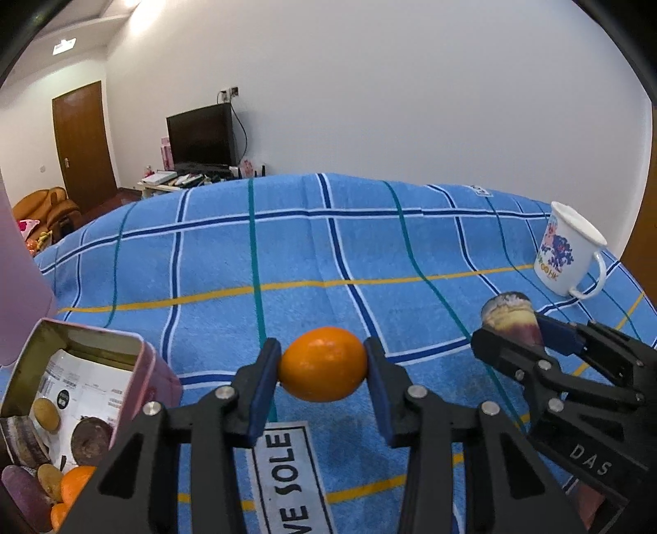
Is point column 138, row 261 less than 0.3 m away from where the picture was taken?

yes

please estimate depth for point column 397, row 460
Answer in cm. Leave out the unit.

10.8

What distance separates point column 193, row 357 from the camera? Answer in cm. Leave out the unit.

15.5

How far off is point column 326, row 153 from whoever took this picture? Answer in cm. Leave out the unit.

124.3

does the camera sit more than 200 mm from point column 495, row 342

no

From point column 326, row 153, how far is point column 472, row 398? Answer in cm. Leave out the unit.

135.6

